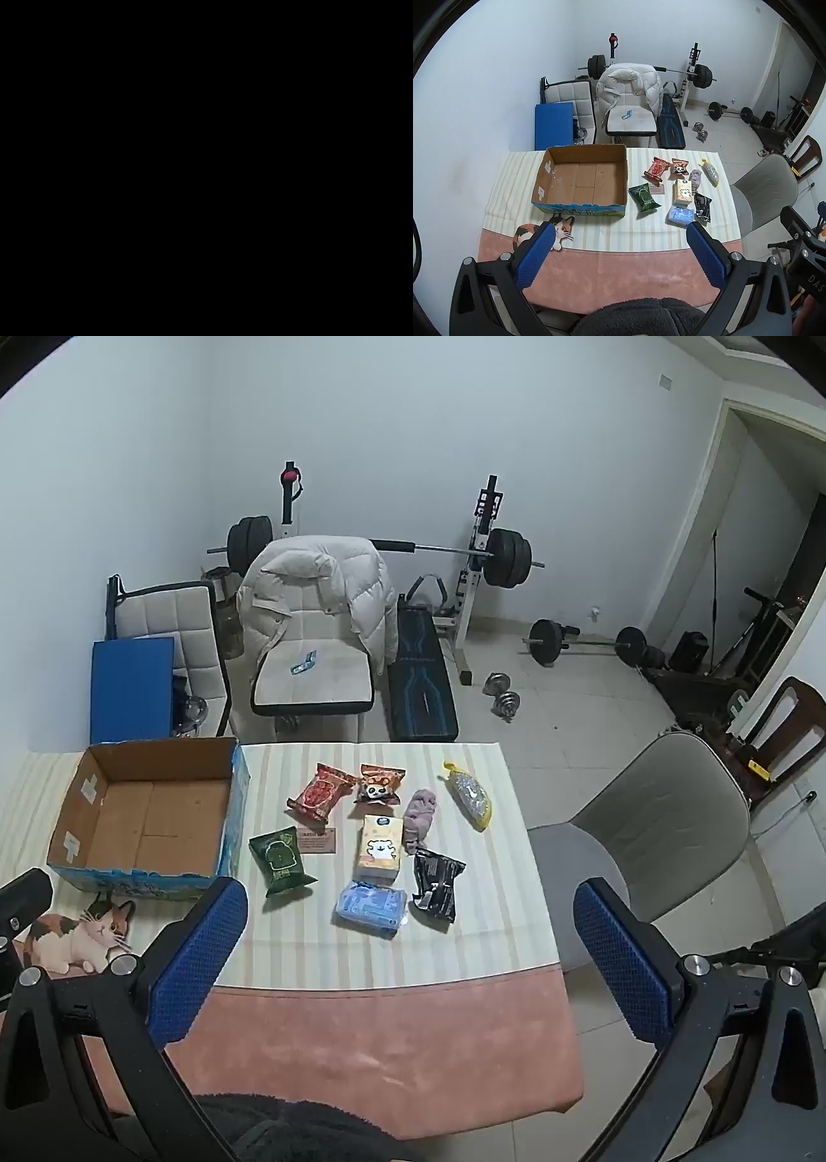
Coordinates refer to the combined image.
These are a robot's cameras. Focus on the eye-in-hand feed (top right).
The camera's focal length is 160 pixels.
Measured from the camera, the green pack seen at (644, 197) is 57.0 cm away.
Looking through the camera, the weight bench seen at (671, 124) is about 170.4 cm away.
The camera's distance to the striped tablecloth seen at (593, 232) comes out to 53.7 cm.
